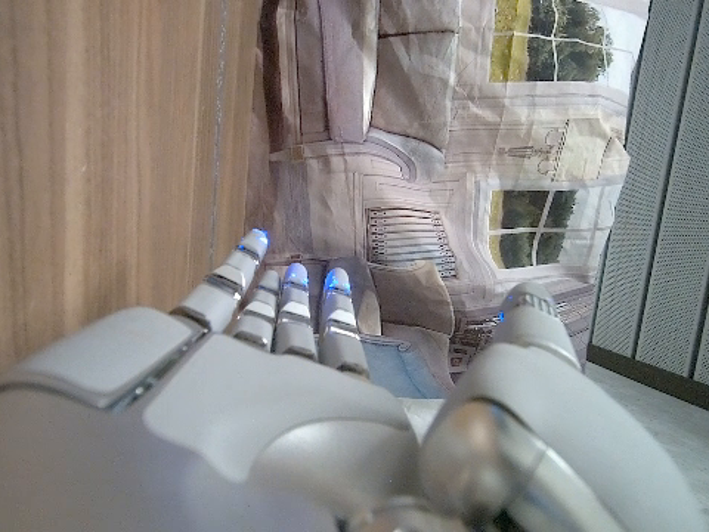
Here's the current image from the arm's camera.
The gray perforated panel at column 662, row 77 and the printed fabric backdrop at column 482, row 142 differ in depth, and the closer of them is the printed fabric backdrop.
